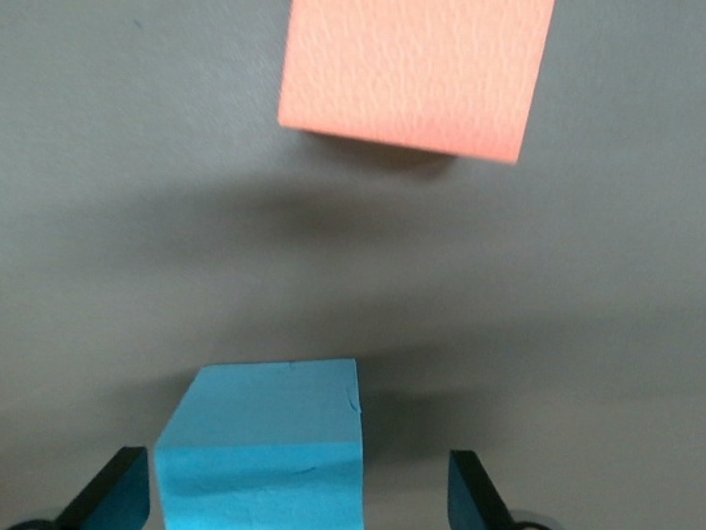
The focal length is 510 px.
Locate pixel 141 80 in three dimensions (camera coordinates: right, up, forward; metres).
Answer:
(-0.075, 0.065, 0.177)

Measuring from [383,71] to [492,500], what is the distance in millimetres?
106

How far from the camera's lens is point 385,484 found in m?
0.22

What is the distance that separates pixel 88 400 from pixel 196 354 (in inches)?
1.99

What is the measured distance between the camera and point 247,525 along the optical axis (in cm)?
14.8

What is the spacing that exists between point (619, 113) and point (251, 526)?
18.6 centimetres

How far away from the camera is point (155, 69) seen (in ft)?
0.58

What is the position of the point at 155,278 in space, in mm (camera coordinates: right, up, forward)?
(-76, -5, 194)

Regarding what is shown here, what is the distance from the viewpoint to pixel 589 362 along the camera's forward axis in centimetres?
20.8

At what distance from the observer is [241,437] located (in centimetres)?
14.9

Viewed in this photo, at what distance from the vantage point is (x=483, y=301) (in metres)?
0.20

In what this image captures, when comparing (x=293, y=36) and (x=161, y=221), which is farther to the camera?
(x=161, y=221)

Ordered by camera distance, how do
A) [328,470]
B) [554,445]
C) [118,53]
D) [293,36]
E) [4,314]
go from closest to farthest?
[293,36] → [328,470] → [118,53] → [4,314] → [554,445]

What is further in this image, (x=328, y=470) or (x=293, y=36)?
(x=328, y=470)

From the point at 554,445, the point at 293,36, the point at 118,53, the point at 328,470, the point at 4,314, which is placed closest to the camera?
the point at 293,36

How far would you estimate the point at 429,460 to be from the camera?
21.6cm

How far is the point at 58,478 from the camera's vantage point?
0.21 metres

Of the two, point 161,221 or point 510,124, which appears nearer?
point 510,124

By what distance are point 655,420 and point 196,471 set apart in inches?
7.29

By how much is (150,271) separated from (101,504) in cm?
9.5

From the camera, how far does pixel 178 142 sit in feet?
0.60

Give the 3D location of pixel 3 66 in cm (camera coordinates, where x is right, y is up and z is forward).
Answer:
(-12.3, 7.0, 17.4)

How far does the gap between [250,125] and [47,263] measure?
9.5cm
